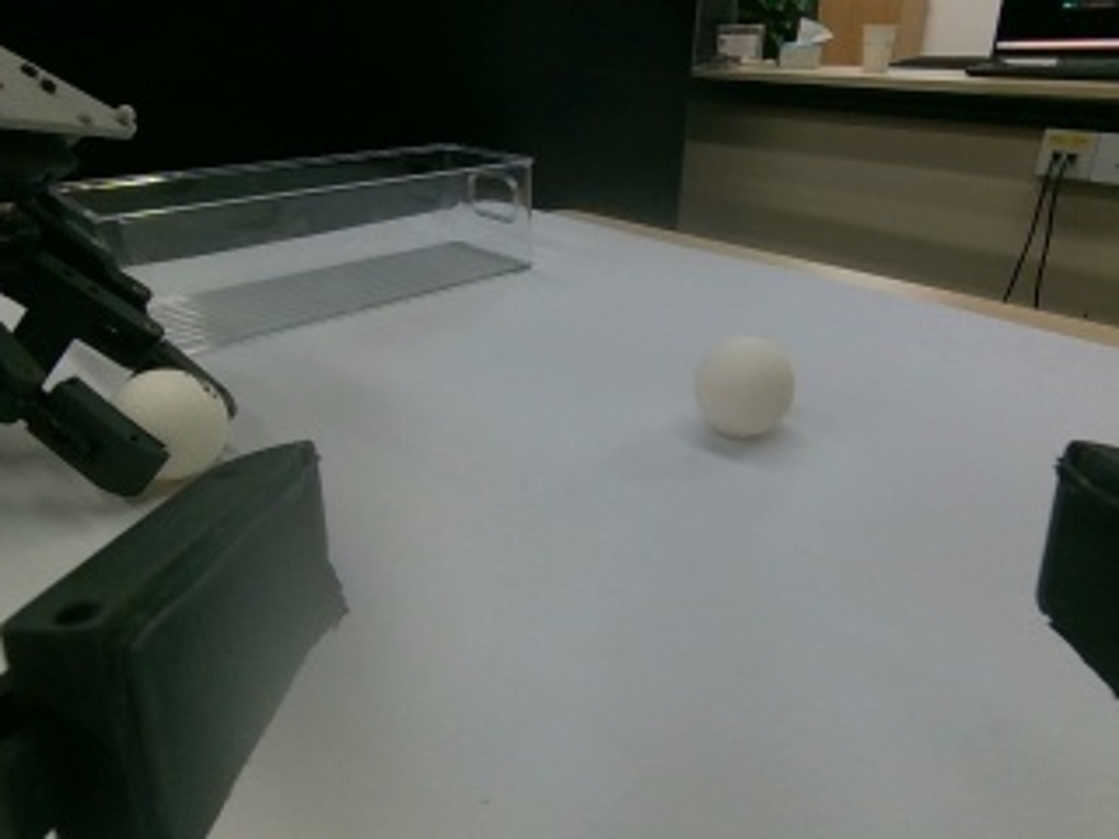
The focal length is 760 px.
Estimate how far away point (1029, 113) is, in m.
1.356
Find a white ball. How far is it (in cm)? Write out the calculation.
Position in the image: (746, 375)
Edges: (744, 337), (744, 435)
Size in the image = 435 - 337 = 98 px
Real size ≈ 3.8 cm
Depth = focal length * real size / size in the image = 760 * 3.8 / 98 = 29.5 cm
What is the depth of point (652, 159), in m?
1.259
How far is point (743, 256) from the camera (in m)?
0.593
